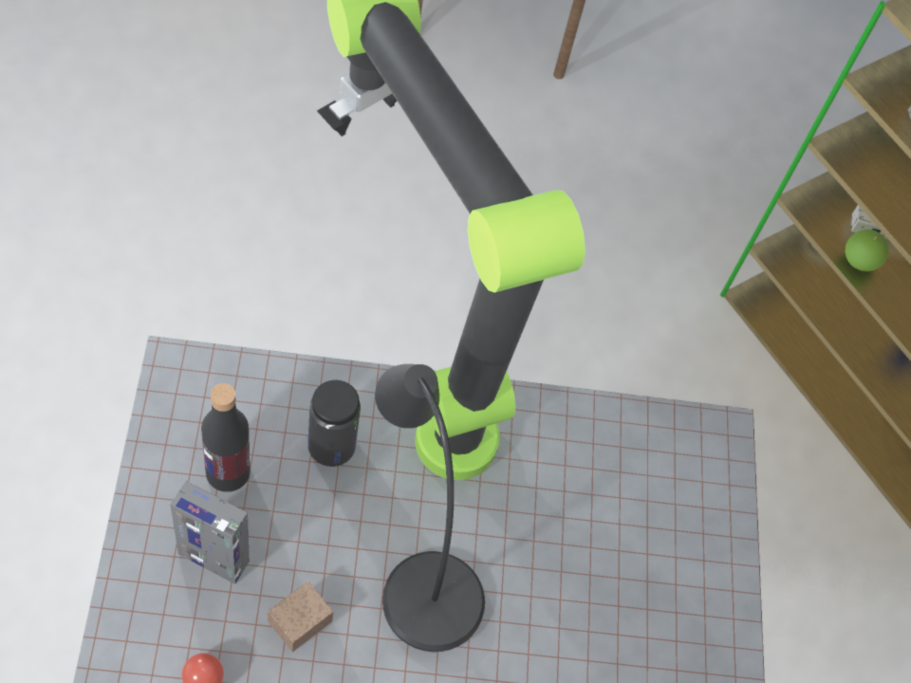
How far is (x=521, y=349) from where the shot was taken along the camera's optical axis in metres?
3.007

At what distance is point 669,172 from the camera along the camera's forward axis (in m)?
3.304

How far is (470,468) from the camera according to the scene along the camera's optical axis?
186.5cm

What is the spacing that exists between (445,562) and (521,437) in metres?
0.315

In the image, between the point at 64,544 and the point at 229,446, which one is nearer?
the point at 229,446

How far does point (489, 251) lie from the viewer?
1.405m

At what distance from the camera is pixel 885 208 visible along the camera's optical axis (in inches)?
101.73

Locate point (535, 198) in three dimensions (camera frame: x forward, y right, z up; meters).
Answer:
(1.419, 0.084, 0.149)

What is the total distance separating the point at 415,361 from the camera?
9.711 ft

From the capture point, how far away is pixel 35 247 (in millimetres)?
2989

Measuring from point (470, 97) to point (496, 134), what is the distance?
12.6cm

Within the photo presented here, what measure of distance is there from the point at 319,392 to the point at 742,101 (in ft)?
6.618

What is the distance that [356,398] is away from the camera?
1775mm

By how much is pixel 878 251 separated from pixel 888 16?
1.730 ft

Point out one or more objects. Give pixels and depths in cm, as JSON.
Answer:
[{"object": "box", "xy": [211, 531], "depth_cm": 165.5}, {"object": "jar", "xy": [333, 423], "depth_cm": 176.2}]

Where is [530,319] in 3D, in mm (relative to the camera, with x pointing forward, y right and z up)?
(3049, 169, 50)

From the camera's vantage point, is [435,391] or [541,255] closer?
[541,255]

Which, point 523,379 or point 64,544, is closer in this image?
point 64,544
